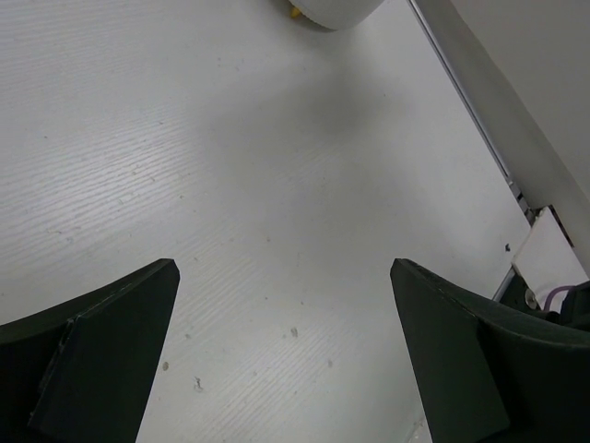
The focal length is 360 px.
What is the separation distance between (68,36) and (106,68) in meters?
0.032

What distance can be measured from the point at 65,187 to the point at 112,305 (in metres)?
0.188

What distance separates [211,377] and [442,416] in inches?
7.97

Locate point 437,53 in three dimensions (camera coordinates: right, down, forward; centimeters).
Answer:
(23.2, -28.6, 59.3)

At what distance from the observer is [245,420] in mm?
269

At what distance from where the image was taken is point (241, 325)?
0.286 meters

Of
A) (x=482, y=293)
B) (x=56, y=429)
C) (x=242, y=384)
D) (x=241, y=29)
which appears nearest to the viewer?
(x=56, y=429)

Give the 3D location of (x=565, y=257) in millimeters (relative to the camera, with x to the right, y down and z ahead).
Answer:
(469, 53, 625)

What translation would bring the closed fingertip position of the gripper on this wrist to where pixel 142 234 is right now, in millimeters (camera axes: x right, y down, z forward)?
(-108, -10, 114)

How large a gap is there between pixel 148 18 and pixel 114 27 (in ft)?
0.106

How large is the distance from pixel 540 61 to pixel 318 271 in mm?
519

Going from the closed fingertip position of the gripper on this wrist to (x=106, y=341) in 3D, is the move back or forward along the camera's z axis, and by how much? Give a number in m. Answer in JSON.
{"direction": "back", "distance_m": 0.054}

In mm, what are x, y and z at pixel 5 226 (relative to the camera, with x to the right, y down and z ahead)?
(-181, 0, 221)

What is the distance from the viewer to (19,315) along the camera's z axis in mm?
214

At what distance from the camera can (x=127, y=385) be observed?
0.107 metres

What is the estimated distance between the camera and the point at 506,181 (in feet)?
2.037

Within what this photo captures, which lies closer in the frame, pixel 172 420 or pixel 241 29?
pixel 172 420

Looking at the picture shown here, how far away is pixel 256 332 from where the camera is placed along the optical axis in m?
0.291

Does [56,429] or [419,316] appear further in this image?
[419,316]

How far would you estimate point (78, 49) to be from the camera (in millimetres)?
271

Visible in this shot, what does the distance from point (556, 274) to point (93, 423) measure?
693 millimetres

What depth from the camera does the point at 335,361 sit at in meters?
0.324

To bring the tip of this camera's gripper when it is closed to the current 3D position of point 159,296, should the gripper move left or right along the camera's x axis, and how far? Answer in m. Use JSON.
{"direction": "left", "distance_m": 0.045}

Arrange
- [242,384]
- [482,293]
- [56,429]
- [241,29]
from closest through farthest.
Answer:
[56,429] → [242,384] → [241,29] → [482,293]

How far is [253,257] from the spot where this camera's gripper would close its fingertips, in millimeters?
161

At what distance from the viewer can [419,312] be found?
11.7cm

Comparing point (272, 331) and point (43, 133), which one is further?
point (272, 331)
